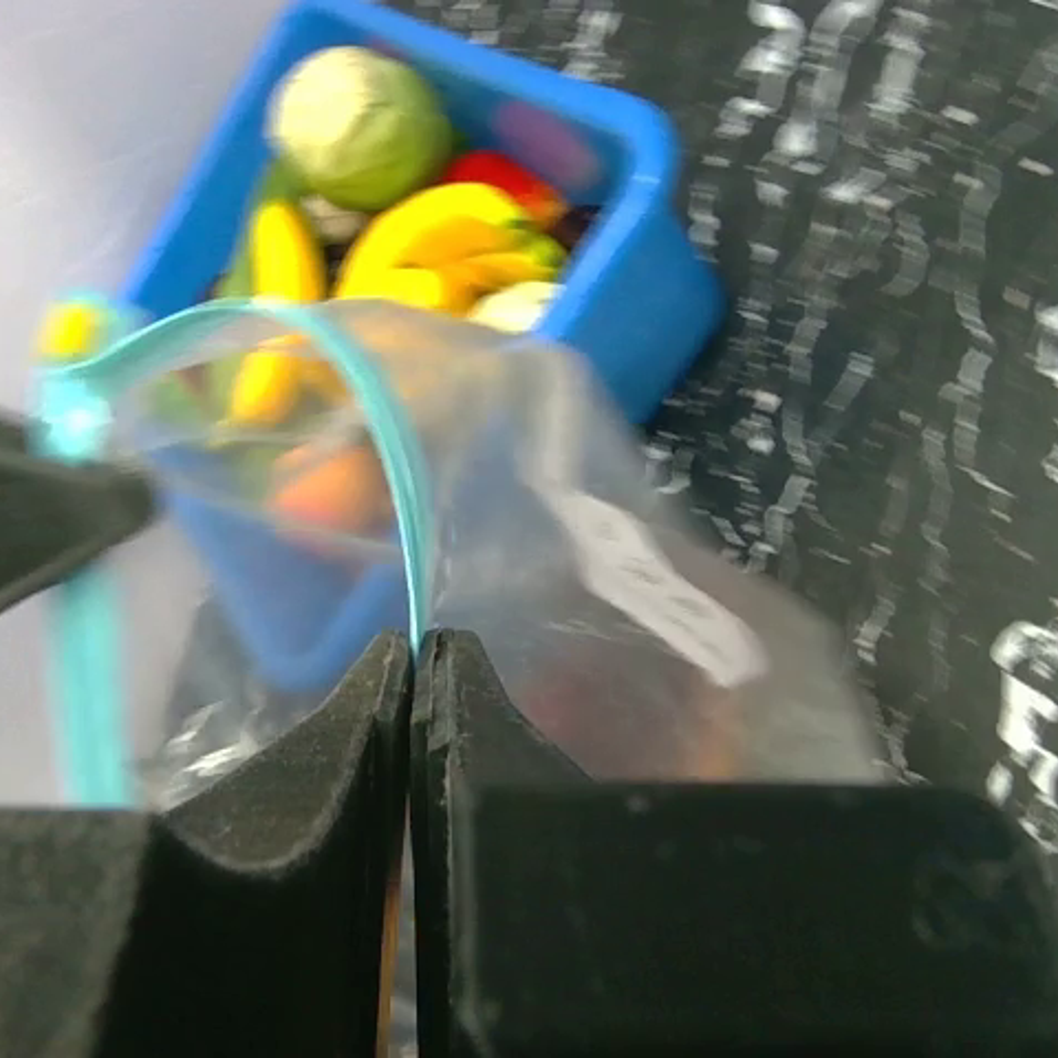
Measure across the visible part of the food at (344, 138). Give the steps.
Real span: about 8.6 cm
Edges: (302, 176), (417, 74)
Span in the image = sqrt((417 - 302)^2 + (176 - 74)^2) = 154 px
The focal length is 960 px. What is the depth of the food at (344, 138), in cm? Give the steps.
Depth = focal length * real span / span in the image = 960 * 8.6 / 154 = 53.6 cm
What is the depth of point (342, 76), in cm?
51.9
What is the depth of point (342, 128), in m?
0.520
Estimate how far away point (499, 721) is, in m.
0.105
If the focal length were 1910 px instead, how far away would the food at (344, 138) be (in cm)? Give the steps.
Depth = focal length * real span / span in the image = 1910 * 8.6 / 154 = 106.7 cm
